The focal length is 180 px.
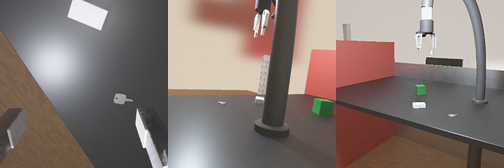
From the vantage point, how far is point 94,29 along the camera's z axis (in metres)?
0.363

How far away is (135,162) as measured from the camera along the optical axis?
495 millimetres

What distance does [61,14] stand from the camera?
0.357 m

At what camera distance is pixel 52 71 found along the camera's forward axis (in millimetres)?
405

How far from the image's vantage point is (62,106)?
1.436 ft

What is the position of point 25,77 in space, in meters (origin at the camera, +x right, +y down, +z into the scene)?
(-0.390, -0.045, 1.216)

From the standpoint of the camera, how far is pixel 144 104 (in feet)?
1.385

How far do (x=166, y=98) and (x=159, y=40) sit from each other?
0.142 m

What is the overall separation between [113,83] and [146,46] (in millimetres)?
108

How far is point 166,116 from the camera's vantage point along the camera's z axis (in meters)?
0.431

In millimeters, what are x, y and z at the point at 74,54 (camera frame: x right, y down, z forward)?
(-20, -64, 386)

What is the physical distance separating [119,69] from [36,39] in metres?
0.189

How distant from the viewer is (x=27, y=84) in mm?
1235

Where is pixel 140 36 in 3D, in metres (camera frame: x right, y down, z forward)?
(0.117, -0.098, 0.362)

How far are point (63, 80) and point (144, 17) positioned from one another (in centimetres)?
21.8

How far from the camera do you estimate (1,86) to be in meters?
1.253
